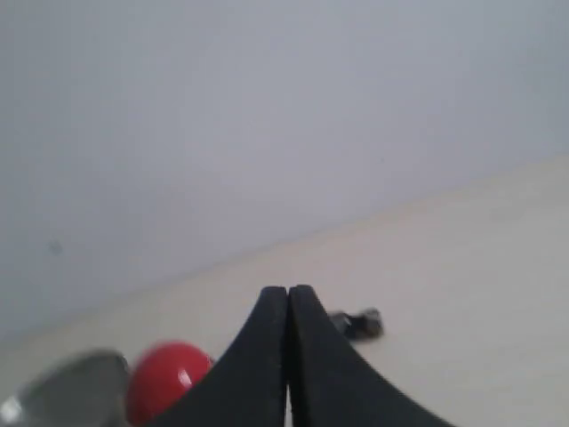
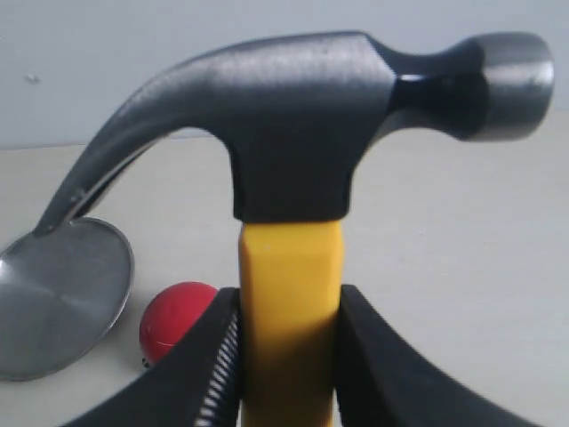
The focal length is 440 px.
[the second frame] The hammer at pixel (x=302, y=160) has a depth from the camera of 87 mm.
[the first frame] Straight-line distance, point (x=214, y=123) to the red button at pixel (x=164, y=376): 370 mm.
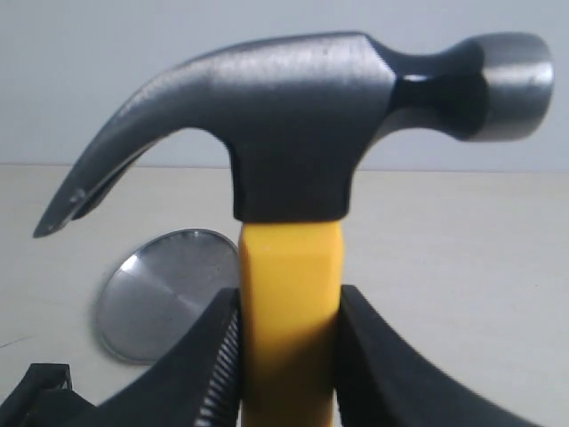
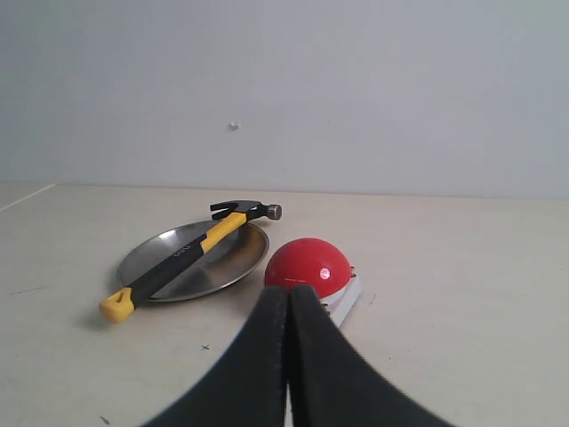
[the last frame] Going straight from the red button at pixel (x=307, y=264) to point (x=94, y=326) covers 267 mm.
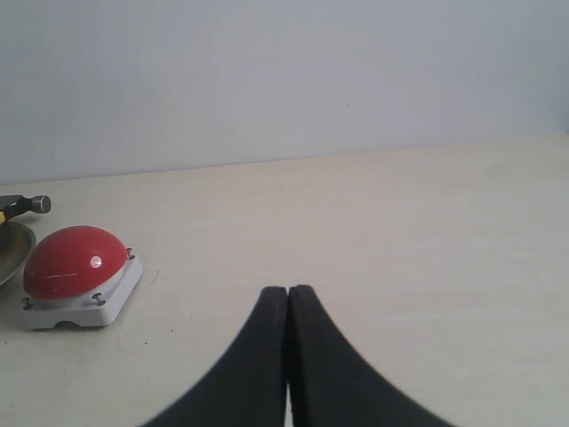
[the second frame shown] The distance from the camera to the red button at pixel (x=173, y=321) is 415 mm.
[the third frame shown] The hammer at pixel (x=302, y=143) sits 86 mm from the camera.
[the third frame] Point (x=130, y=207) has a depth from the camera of 771 mm.
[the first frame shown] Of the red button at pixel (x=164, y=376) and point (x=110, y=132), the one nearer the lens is the red button at pixel (x=164, y=376).
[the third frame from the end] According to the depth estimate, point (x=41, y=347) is 601 mm from the camera.
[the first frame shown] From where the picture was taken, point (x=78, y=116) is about 654 mm away.
